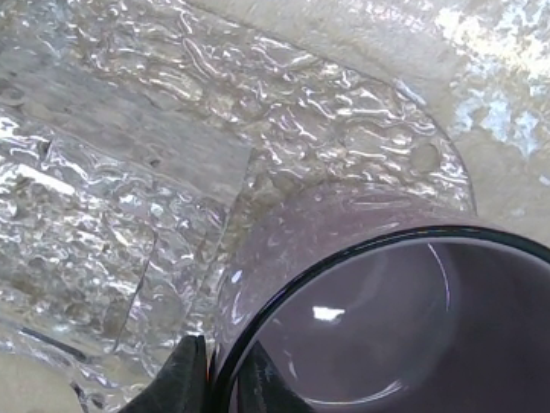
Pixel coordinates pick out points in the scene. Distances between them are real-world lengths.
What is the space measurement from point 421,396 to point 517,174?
7.9cm

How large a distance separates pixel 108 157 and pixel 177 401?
4.9 centimetres

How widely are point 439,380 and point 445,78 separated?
3.69 inches

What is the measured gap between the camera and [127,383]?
0.424ft

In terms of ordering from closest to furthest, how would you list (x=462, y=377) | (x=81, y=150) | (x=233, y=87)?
(x=81, y=150) → (x=462, y=377) → (x=233, y=87)

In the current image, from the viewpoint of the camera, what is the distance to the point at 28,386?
20.5 centimetres

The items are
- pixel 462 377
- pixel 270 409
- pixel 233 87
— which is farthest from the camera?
pixel 233 87

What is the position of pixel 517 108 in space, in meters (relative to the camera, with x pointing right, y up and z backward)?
(0.076, 0.030, -0.199)

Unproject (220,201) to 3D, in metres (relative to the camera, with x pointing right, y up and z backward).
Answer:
(-0.011, 0.001, -0.122)

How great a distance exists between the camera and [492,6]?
19.2 centimetres

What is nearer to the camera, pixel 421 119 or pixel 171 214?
pixel 171 214

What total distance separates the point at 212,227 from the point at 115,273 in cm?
10.0

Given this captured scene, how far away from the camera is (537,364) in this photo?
0.481 ft

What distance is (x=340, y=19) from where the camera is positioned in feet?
0.633

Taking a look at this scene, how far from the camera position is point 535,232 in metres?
0.208

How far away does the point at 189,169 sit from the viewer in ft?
0.410

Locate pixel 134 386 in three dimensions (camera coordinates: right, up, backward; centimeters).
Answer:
(-3.1, -4.0, -12.9)

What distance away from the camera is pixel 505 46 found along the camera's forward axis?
195 millimetres

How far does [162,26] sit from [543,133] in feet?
0.411

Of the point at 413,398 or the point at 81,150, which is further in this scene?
the point at 413,398

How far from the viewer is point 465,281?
0.185m

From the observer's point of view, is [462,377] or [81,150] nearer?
[81,150]

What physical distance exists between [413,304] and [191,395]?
0.389ft
